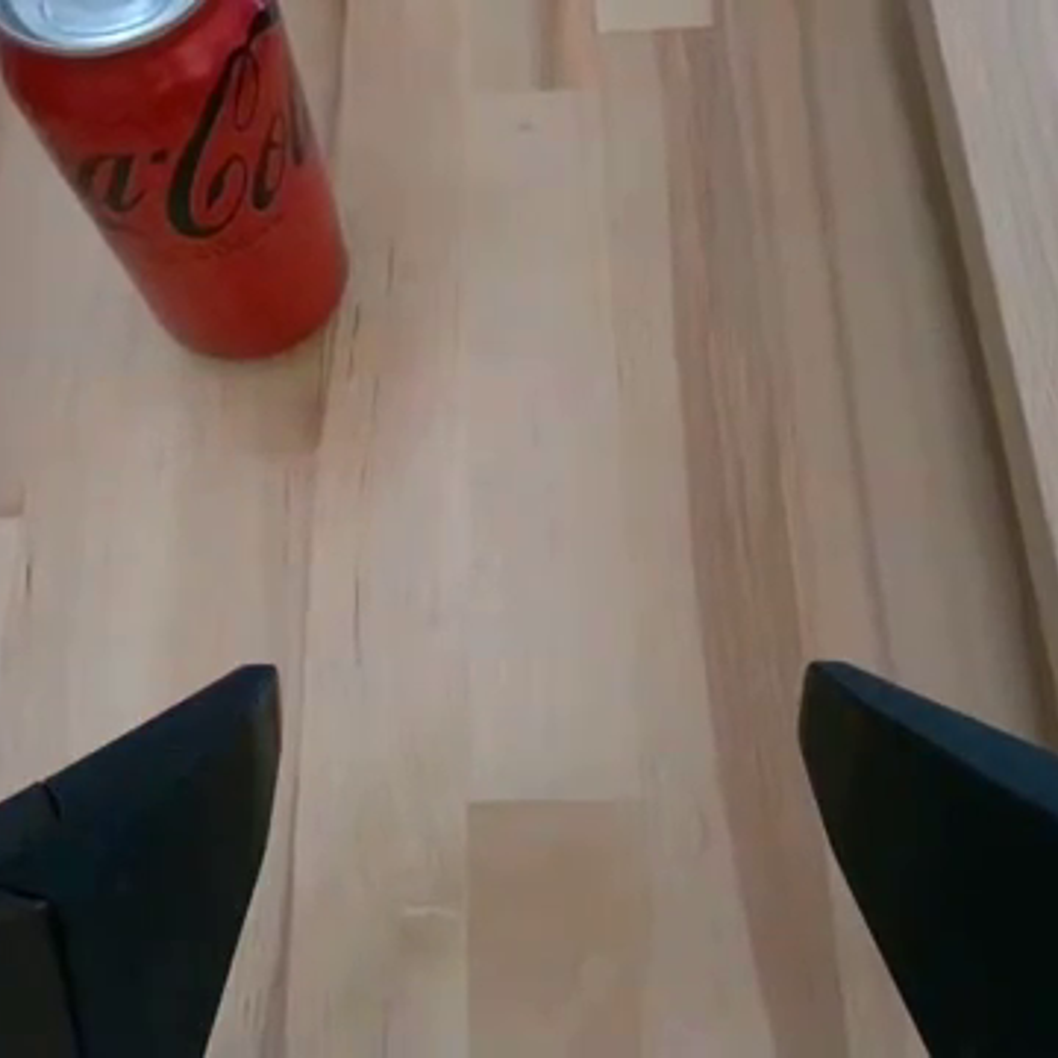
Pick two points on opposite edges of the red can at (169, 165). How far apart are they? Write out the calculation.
Physical span: about 5.9 cm
Endpoints: (78, 193), (309, 125)
Apparent span = sqrt((309 - 78)^2 + (193 - 125)^2) = 241 px
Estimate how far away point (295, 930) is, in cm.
24.8
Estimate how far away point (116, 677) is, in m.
0.28
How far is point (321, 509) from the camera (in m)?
0.29
